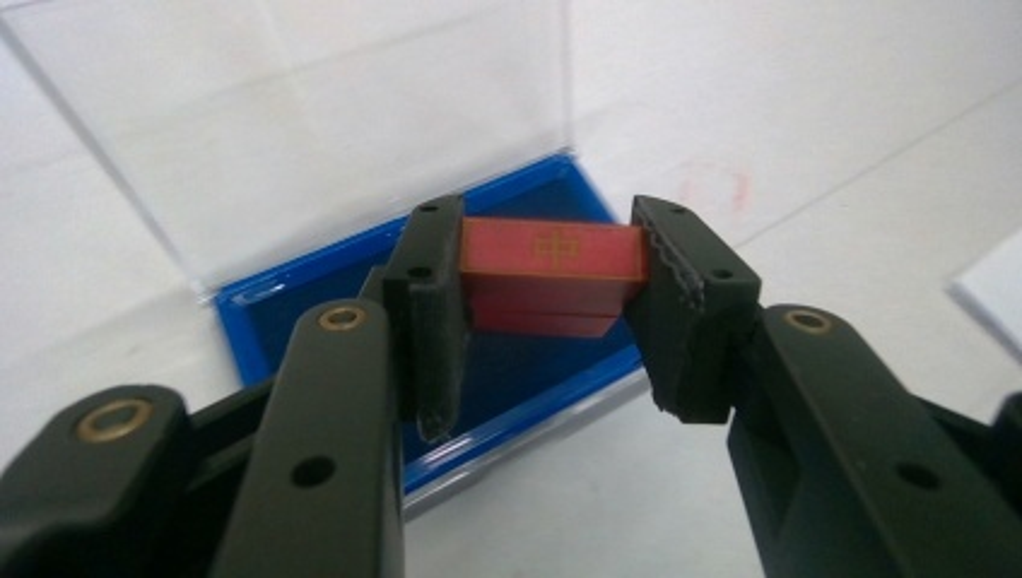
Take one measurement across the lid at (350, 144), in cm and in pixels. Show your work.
True size ≈ 18.9 cm
Endpoints: (87, 144), (565, 144)
Size in the image = 565 − 87 = 478 px
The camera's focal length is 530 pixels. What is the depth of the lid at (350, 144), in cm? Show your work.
Distance = focal length × true size / size in the image = 530 × 18.9 / 478 = 21.0 cm
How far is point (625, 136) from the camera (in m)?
0.22
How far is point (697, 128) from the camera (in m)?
0.23
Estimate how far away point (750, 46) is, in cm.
25.4
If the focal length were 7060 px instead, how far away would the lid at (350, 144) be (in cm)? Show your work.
Distance = focal length × true size / size in the image = 7060 × 18.9 / 478 = 279.2 cm
